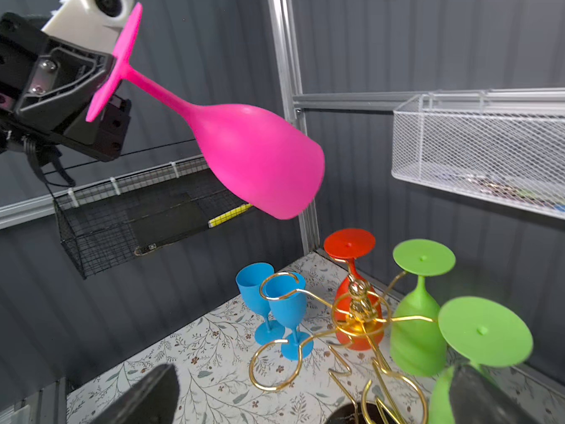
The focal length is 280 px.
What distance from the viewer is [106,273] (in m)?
0.703

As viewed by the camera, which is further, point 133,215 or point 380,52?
point 133,215

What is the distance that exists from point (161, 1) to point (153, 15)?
0.111 feet

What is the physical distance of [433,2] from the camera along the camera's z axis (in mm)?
454

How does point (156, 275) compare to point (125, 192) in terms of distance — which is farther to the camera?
point (156, 275)

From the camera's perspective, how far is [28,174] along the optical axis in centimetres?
58.7

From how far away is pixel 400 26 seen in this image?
51.7cm

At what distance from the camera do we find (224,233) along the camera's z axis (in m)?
0.844

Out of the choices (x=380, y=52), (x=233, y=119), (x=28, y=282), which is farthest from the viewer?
(x=28, y=282)

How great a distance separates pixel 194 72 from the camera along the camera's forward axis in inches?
27.41

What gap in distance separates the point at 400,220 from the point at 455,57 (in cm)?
34.2

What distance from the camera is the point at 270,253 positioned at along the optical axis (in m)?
0.952

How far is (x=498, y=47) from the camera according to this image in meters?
0.395

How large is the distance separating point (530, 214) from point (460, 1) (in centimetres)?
34.0

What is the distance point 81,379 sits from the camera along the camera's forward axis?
0.732 meters

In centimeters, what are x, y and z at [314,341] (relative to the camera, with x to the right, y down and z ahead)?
(7.5, 28.4, 64.5)

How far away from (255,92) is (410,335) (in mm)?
673

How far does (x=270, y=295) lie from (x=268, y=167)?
0.400m

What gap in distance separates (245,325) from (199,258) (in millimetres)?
222

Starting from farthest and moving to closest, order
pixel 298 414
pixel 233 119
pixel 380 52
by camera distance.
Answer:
pixel 380 52 > pixel 298 414 > pixel 233 119

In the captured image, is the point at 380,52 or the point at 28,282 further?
the point at 28,282

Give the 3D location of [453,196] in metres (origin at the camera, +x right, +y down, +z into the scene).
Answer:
(0.345, -0.029, 0.530)

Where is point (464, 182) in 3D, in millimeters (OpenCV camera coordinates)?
(278, -41, 399)
